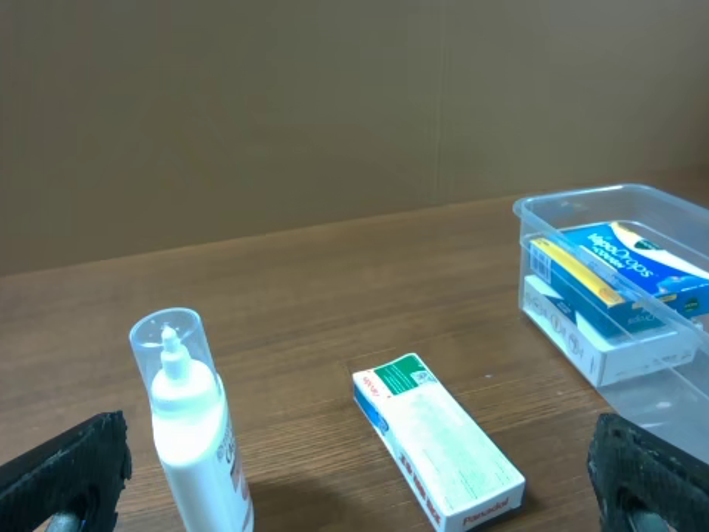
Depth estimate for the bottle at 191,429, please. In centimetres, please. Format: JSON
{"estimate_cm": 19.9}
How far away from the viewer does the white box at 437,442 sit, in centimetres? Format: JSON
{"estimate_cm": 27.6}
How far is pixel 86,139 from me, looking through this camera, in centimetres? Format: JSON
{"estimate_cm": 52.5}
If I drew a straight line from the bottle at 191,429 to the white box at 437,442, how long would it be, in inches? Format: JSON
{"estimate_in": 5.6}
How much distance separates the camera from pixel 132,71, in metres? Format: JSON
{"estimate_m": 0.506}
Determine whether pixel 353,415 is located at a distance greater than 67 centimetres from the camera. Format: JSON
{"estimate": false}
